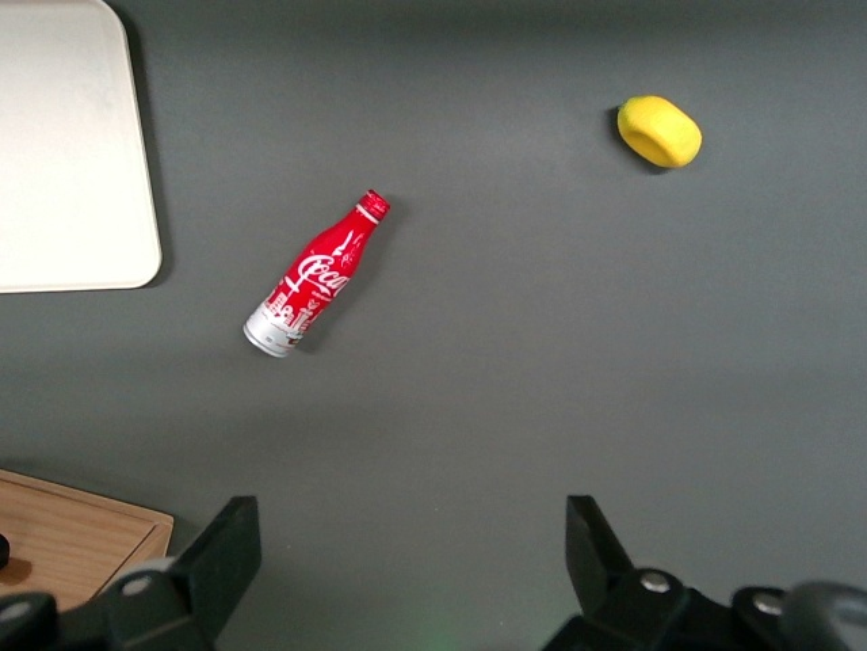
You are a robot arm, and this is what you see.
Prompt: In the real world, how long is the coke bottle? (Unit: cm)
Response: 18.9

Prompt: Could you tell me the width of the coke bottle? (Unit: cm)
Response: 5.1

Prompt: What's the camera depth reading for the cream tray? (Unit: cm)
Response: 49.9

